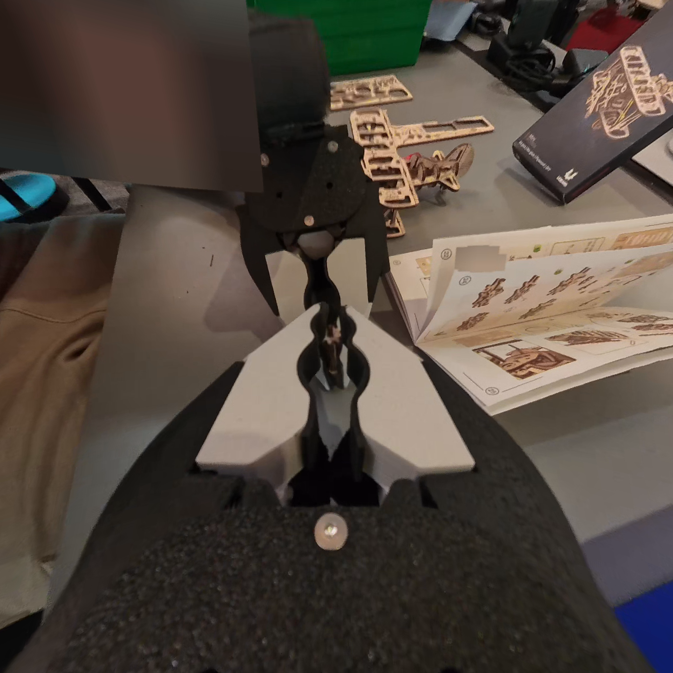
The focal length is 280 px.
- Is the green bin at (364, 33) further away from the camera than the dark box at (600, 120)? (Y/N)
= Y.
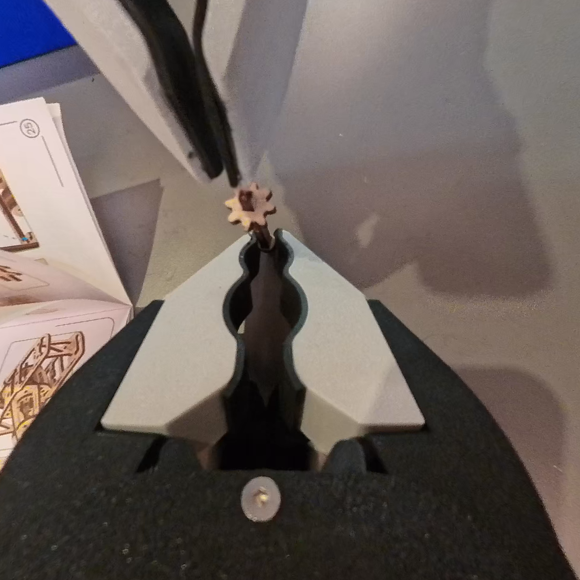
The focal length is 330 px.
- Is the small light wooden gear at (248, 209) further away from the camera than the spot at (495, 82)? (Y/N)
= N.
